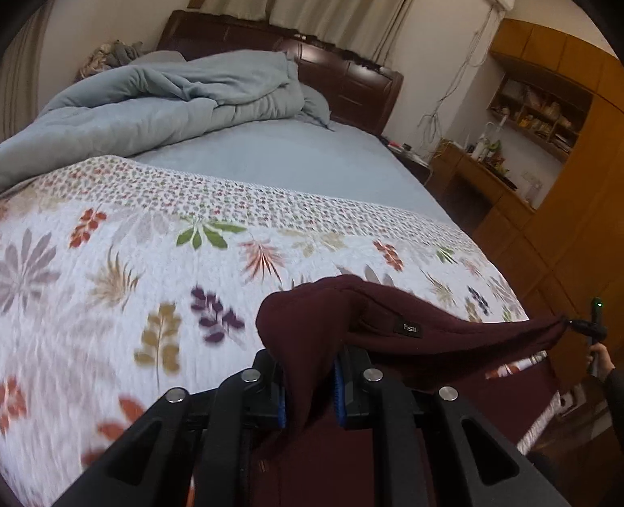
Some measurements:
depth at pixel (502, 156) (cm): 186.5
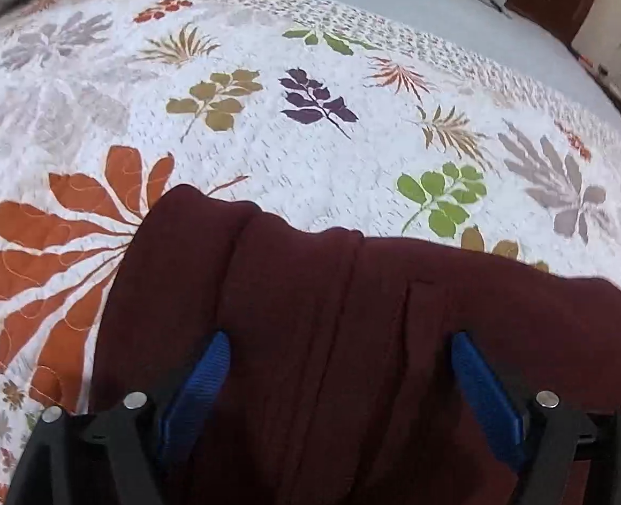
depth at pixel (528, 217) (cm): 22.4
